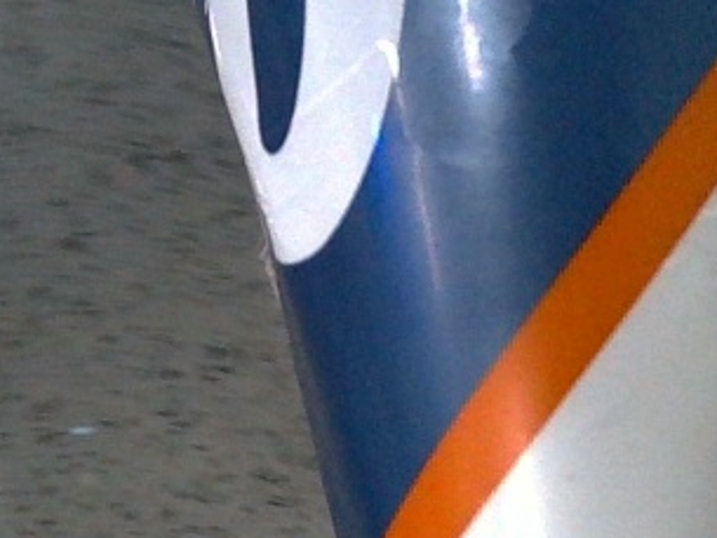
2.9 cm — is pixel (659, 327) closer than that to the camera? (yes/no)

No

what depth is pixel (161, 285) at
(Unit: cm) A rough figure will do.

18 cm.

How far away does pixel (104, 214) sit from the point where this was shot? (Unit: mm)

184 mm.

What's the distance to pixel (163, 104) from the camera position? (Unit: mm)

About 189 mm.

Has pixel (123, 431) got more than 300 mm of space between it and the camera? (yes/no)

No

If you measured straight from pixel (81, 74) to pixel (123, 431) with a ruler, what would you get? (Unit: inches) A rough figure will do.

My estimate is 3 in.

